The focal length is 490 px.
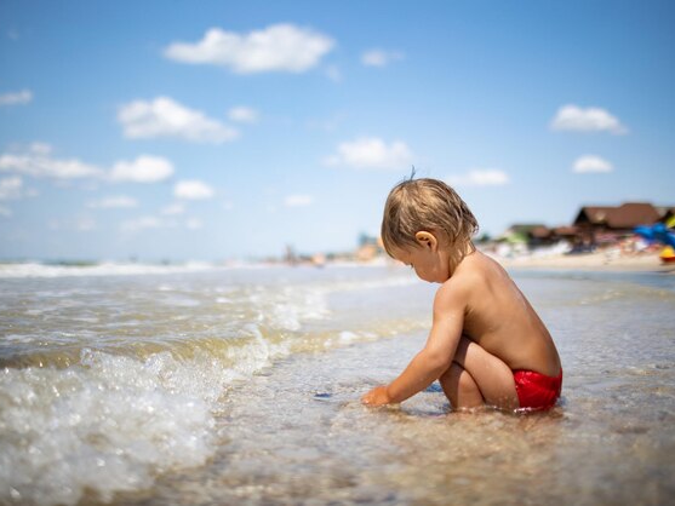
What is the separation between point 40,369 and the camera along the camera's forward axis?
2.29 metres

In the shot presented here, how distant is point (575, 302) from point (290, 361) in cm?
572

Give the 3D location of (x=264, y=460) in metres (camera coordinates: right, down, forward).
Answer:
(-0.25, 0.71, 1.68)

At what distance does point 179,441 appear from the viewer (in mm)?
1796

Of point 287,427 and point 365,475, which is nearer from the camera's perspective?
point 365,475

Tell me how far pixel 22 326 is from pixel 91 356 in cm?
160

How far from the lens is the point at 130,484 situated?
4.88 feet

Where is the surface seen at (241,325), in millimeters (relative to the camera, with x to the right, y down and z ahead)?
(-942, 711, 4819)

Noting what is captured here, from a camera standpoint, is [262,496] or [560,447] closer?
[262,496]

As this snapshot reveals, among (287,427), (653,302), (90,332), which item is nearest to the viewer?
(287,427)

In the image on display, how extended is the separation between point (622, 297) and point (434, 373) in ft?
24.7

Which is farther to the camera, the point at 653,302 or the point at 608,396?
the point at 653,302

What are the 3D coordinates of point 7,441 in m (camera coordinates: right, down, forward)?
(-1.12, 0.64, 1.67)

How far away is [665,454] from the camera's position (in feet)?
5.18

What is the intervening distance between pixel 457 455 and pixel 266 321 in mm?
3842

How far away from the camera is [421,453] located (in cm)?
171

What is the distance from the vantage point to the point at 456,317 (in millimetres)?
2071

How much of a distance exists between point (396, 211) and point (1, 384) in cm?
186

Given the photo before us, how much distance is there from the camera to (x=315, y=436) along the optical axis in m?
1.95

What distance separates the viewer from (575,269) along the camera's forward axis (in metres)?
27.1

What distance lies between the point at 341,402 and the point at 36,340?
2.10 meters

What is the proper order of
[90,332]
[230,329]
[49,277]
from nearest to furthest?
[90,332], [230,329], [49,277]

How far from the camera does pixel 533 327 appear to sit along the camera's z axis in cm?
218
